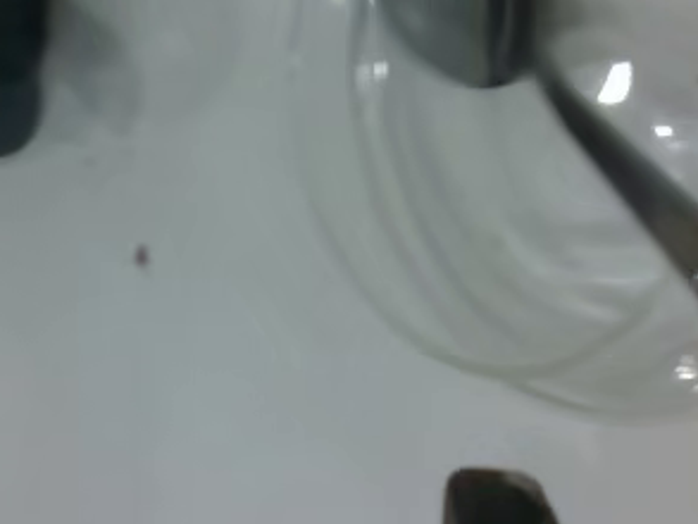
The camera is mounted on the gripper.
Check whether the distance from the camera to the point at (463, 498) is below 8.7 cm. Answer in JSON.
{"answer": false}
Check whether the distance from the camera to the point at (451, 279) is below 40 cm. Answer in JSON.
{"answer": true}
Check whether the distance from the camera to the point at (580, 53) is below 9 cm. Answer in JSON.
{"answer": false}
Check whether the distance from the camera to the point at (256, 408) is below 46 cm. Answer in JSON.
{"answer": true}
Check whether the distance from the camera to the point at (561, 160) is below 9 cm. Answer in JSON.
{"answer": false}
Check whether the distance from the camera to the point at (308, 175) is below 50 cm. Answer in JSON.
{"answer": true}
